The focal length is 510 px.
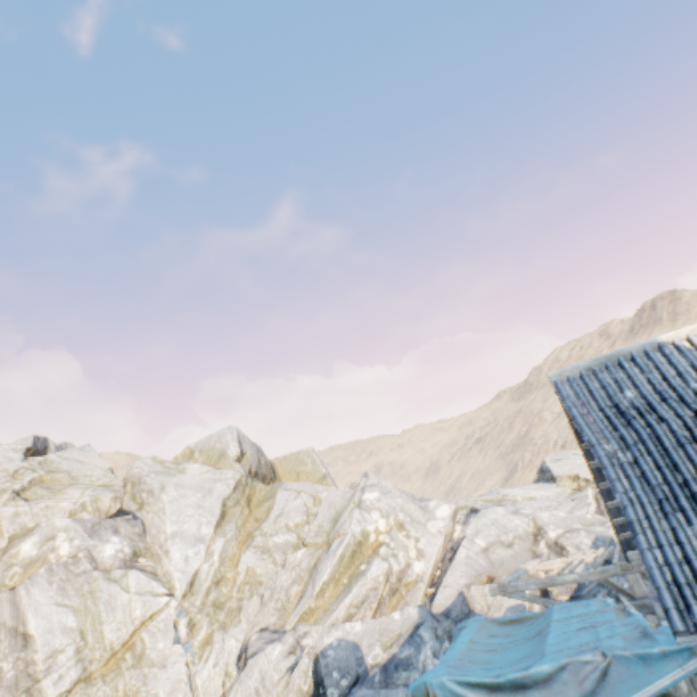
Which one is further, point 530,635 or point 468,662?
point 530,635

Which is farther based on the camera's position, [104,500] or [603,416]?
[104,500]

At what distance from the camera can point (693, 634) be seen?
5124 mm

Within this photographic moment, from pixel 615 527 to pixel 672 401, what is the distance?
3.30 meters

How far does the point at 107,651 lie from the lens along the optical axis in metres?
21.1

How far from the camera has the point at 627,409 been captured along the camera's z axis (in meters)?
7.30

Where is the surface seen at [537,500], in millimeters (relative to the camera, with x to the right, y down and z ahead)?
(9799, 7968, 28596)

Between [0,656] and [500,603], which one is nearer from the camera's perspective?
[500,603]

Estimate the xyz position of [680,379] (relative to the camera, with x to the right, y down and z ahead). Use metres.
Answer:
(4.43, 0.39, 7.33)

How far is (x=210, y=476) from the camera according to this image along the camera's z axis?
28.1m

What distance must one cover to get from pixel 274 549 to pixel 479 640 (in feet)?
62.0

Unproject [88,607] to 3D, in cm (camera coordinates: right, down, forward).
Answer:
(-1147, 1124, 2217)

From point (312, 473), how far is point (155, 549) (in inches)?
466

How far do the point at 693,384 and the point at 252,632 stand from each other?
2019 centimetres

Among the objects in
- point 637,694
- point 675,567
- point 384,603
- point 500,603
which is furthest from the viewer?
point 384,603

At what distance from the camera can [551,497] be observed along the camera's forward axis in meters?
28.8

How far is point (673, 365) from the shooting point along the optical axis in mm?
7489

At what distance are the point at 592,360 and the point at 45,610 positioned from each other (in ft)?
79.3

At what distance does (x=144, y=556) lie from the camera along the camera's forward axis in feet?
80.3

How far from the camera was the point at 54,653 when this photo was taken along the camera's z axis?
20690 millimetres

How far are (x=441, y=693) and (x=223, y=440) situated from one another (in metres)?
25.5

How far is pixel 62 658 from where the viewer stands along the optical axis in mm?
20652

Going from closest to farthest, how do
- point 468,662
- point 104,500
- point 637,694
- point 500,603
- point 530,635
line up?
1. point 637,694
2. point 468,662
3. point 530,635
4. point 500,603
5. point 104,500
